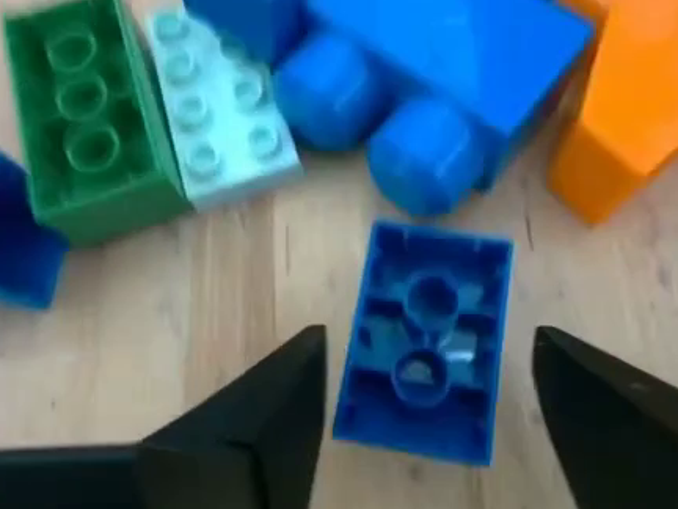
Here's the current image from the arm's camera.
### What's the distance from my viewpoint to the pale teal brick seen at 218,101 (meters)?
Depth: 0.145 meters.

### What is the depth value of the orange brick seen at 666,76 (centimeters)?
Roughly 10.8 centimeters from the viewpoint.

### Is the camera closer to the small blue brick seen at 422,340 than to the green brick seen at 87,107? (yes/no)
yes

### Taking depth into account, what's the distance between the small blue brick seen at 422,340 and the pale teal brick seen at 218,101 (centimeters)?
That's roughly 8.9 centimeters.

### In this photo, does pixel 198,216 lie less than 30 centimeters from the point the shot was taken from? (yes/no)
yes

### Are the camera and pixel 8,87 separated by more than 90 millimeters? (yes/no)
yes

